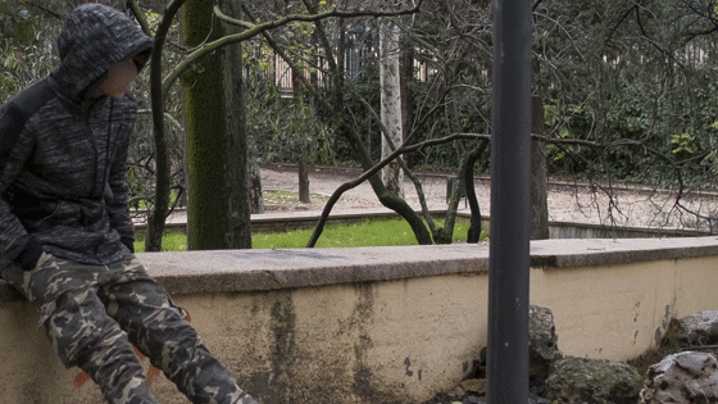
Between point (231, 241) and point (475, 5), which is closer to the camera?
point (231, 241)

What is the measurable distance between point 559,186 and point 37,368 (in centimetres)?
2220

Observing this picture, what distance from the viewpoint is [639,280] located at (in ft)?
23.7

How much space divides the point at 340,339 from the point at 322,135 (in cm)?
668

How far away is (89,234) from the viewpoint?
155 inches

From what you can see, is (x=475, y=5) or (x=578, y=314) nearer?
(x=578, y=314)

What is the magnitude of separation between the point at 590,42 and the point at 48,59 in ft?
15.1

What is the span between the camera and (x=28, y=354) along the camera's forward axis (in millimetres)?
4064

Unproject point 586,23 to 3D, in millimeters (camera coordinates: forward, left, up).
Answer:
(9838, -2048, 1612)

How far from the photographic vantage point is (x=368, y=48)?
12034mm

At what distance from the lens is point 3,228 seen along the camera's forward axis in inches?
147

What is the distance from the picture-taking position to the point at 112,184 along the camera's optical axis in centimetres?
417

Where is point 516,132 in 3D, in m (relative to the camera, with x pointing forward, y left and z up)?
(4.20, -0.61, 0.27)

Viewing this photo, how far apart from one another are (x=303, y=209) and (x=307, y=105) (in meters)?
8.29

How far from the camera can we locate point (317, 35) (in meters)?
10.0

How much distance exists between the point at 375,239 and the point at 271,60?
2.67 meters

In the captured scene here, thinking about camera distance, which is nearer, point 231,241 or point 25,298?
point 25,298

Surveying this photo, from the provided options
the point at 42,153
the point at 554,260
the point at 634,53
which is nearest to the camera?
the point at 42,153

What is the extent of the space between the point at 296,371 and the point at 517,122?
1.60 metres

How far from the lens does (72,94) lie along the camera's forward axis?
3859 mm

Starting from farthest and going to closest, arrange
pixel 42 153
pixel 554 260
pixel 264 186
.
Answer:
pixel 264 186 → pixel 554 260 → pixel 42 153

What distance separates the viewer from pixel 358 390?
5.21m

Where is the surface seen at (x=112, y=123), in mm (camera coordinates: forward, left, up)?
(4022, 943, 299)
